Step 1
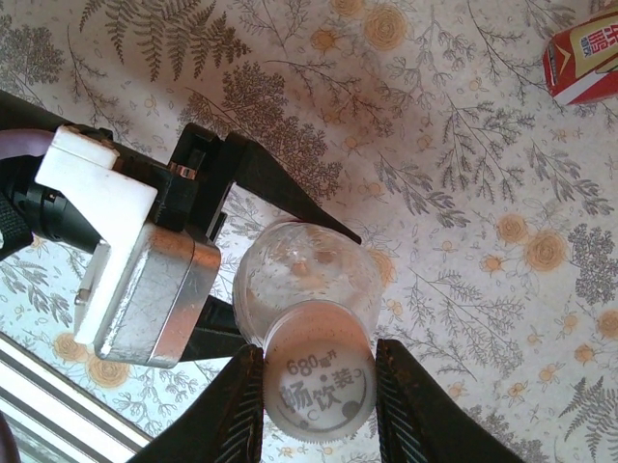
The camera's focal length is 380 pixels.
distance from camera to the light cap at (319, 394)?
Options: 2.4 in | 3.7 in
3.7 in
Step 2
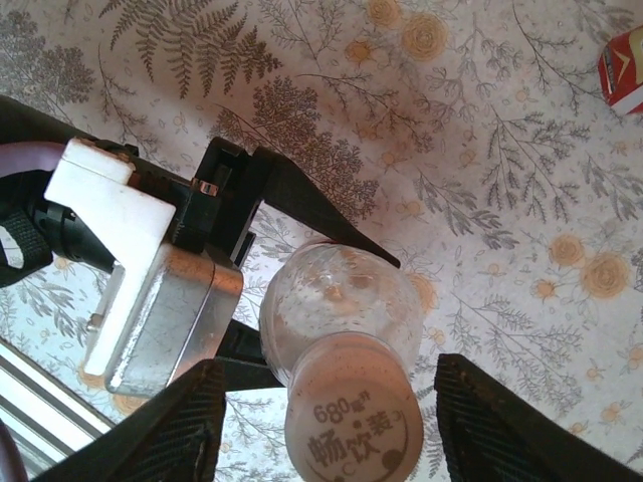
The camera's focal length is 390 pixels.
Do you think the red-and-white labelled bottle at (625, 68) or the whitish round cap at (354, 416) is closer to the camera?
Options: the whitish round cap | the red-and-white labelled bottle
the whitish round cap
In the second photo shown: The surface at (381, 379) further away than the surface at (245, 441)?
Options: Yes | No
No
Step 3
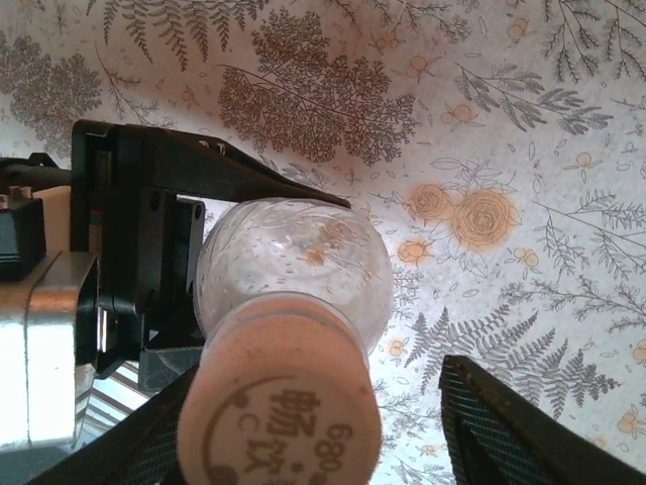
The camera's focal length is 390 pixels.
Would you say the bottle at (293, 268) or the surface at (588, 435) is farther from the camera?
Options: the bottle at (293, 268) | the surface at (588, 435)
the surface at (588, 435)
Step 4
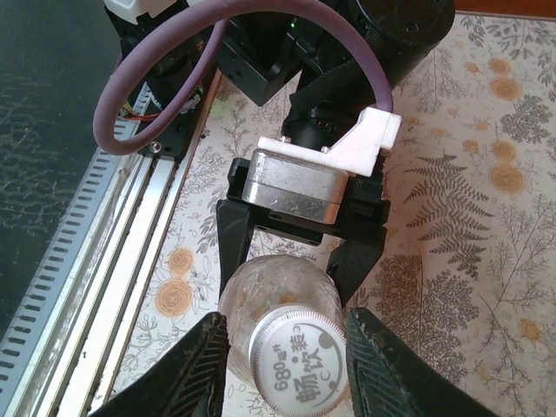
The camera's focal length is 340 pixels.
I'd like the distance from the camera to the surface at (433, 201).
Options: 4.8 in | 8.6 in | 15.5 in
15.5 in
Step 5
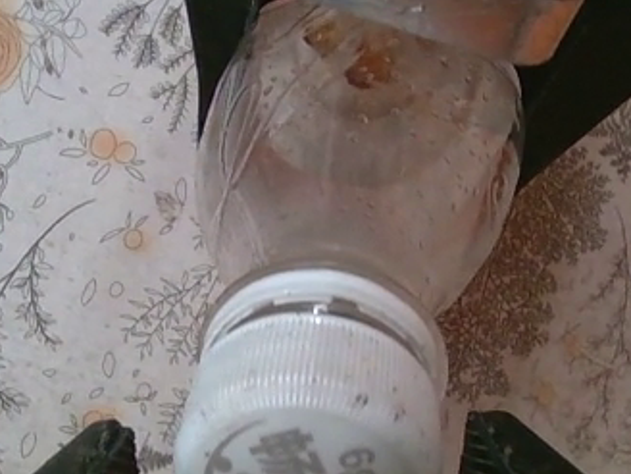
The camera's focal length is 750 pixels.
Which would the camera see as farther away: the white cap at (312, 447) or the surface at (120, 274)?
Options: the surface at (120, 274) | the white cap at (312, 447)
the surface at (120, 274)
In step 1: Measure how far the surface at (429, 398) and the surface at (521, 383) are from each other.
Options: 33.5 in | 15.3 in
15.3 in
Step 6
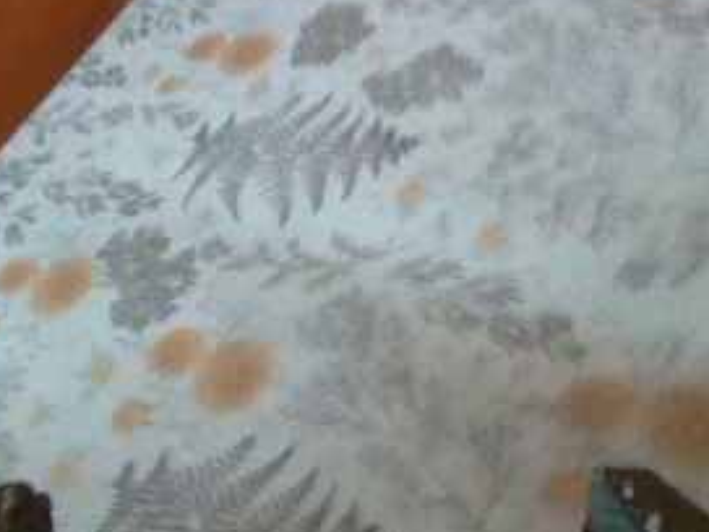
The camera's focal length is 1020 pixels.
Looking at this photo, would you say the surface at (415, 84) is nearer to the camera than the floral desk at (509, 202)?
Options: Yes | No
No
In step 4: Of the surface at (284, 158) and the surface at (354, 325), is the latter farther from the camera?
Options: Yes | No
No
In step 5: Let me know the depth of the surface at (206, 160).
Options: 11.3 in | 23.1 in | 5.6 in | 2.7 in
5.6 in
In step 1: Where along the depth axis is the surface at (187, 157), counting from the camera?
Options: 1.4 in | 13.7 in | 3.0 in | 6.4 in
6.4 in
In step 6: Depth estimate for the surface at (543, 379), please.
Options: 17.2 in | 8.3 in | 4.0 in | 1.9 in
17.2 in
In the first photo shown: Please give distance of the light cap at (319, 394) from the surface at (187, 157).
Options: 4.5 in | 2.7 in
4.5 in
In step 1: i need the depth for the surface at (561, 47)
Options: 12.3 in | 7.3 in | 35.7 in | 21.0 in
12.3 in
